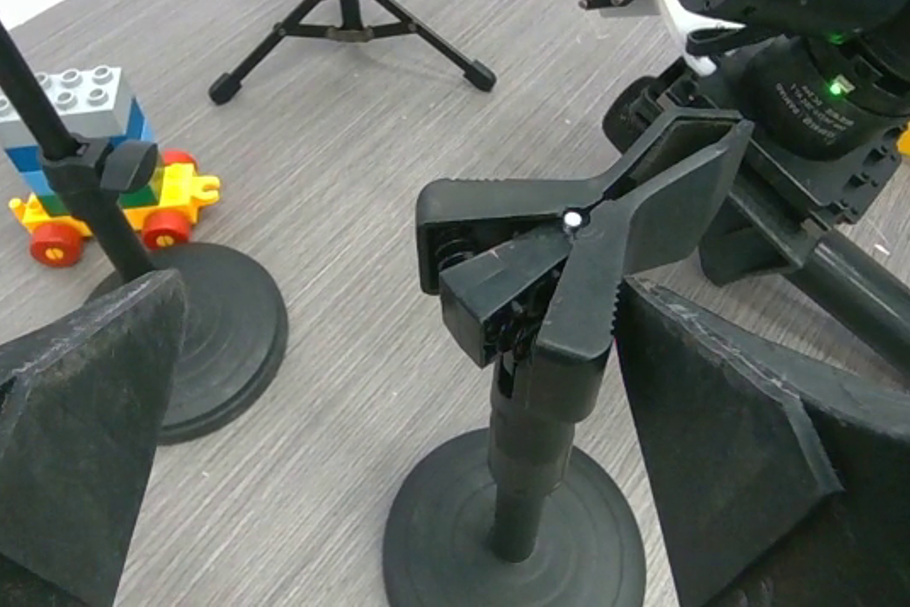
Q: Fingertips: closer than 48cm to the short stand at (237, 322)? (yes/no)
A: Yes
